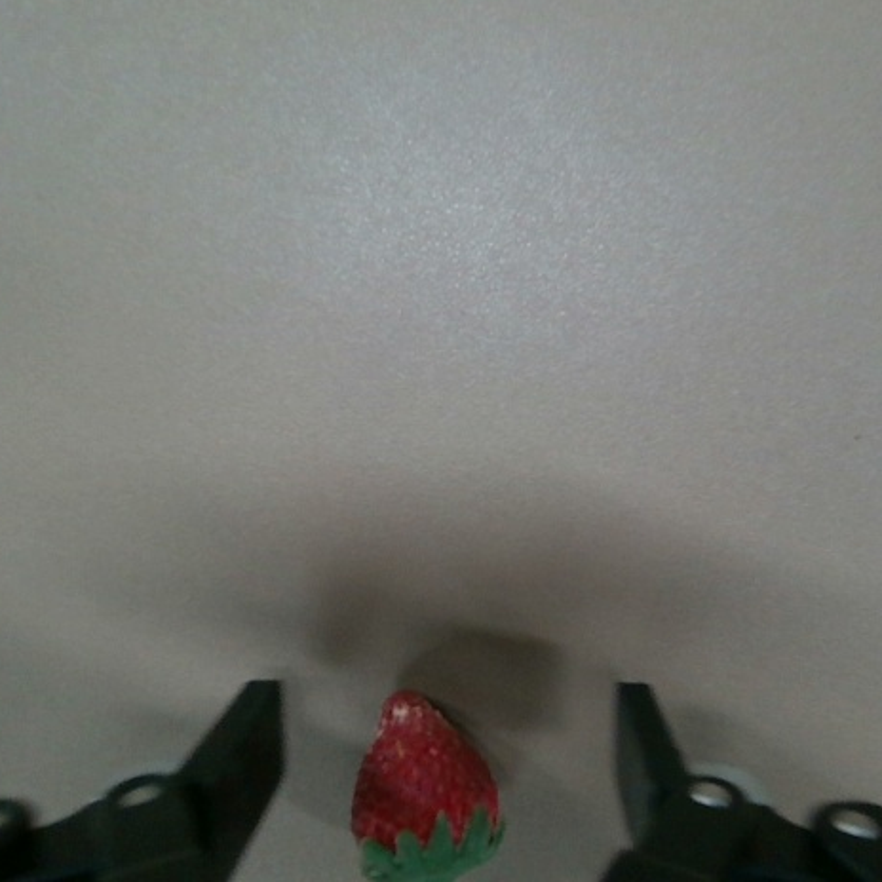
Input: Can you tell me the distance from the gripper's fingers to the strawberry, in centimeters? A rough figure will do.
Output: 3 centimeters
